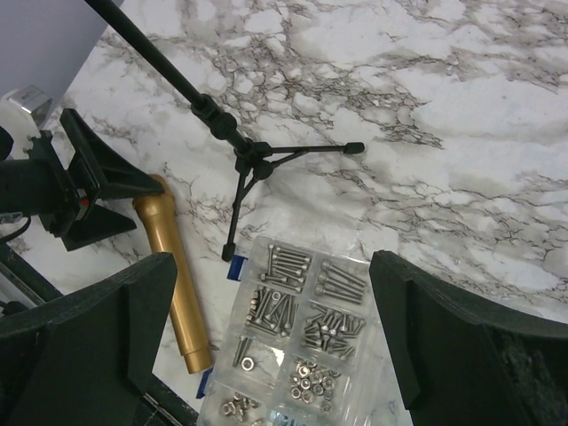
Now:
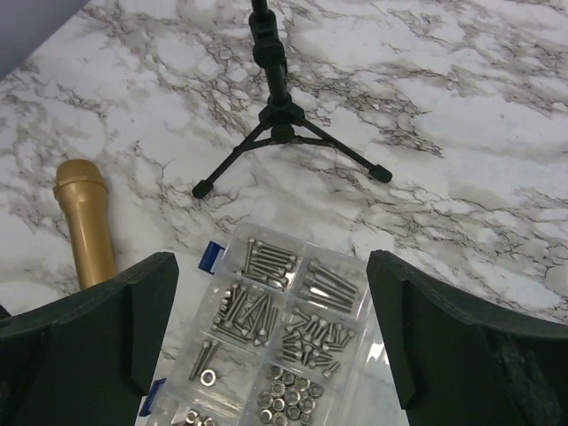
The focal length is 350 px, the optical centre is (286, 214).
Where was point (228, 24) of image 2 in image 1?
[230, 34]
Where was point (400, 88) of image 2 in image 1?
[399, 80]
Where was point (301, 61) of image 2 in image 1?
[301, 64]
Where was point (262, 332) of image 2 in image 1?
[286, 325]
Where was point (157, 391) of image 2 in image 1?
[208, 377]
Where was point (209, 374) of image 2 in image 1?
[248, 361]
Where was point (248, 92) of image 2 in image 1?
[256, 103]
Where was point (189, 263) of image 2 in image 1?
[222, 270]
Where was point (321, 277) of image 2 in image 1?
[333, 275]
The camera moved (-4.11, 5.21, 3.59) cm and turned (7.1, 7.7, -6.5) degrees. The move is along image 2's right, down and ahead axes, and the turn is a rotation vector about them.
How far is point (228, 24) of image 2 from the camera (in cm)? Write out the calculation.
Same point in image 1: (230, 34)
Lens distortion: small
Without the rotation = (230, 34) rotated by (-7.1, -7.7, 6.5) degrees = (203, 74)
Parallax in y = 74 − 24 = 50 px
Pixels from centre = 74 − 214 = -140 px
Depth = (focal length × move down − pixels from centre × move ahead) / parallax = (350 × 5.21 − (-140) × 3.59) / 50 = (1823.5 − (-502.6)) / 50 = 2326.1 / 50 = 46.5 cm
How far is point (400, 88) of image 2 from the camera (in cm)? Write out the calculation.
Same point in image 1: (399, 80)
Lens distortion: small
Without the rotation = (399, 80) rotated by (-7.1, -7.7, 6.5) degrees = (357, 141)
Parallax in y = 141 − 88 = 53 px
Pixels from centre = 141 − 214 = -73 px
Depth = (focal length × move down − pixels from centre × move ahead) / parallax = (350 × 5.21 − (-73) × 3.59) / 53 = (1823.5 − (-262.07)) / 53 = 2085.57 / 53 = 39.4 cm
